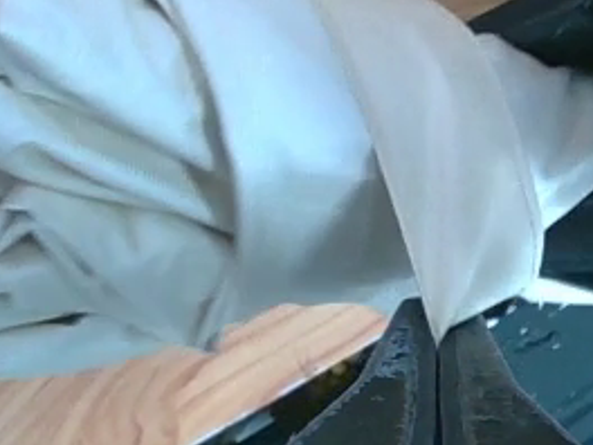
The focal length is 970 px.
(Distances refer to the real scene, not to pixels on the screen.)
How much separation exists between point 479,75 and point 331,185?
1.28 inches

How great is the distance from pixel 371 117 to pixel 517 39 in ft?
0.20

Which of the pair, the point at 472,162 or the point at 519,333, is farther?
the point at 519,333

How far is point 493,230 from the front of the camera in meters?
0.13

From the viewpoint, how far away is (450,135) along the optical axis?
0.13m

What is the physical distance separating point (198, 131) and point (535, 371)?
174mm

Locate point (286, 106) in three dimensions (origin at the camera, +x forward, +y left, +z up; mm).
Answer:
(123, 1, 14)

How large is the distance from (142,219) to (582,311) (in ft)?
0.58

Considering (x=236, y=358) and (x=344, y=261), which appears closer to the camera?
(x=344, y=261)

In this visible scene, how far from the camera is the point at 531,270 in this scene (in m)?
0.14

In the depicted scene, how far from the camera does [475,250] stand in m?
0.13

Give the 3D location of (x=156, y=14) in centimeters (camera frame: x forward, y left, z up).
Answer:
(12.4, 1.7, 2.6)

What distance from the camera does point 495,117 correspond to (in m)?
0.14

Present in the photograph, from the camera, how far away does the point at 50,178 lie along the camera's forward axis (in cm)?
12.4

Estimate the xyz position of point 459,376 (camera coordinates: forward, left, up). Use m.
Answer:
(0.110, -0.019, -0.018)

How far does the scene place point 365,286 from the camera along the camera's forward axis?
0.13 metres

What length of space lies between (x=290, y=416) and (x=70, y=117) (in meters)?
0.13

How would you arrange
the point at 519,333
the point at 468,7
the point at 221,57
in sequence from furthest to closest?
1. the point at 519,333
2. the point at 468,7
3. the point at 221,57

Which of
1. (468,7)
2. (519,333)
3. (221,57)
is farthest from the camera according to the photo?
(519,333)

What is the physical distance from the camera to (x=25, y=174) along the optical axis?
0.12 metres

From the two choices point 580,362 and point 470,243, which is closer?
point 470,243

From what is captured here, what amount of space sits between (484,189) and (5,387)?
11.8 centimetres

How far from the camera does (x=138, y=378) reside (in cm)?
21.9
